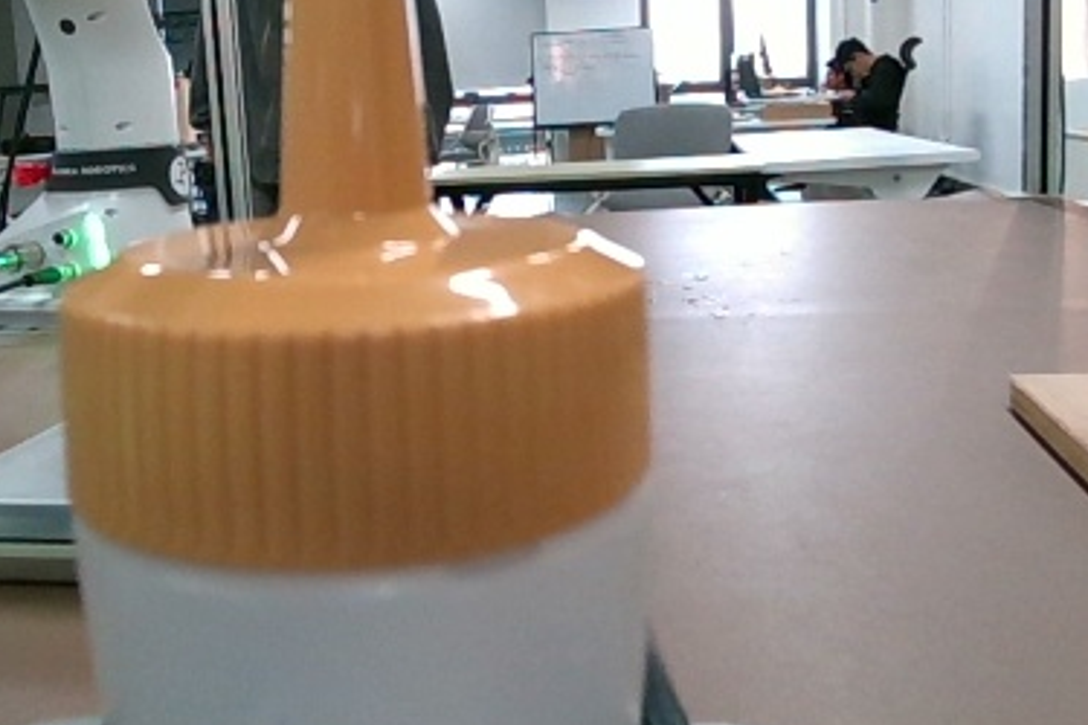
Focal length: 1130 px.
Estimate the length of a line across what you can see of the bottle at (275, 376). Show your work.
Physical size ≈ 4.9 cm
Opposite edges: (64, 383), (646, 364)
Size in the image = √((646 - 64)² + (383 - 364)²) = 582 px
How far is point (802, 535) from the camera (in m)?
0.438
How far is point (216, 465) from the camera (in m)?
0.084
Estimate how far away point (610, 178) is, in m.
2.734
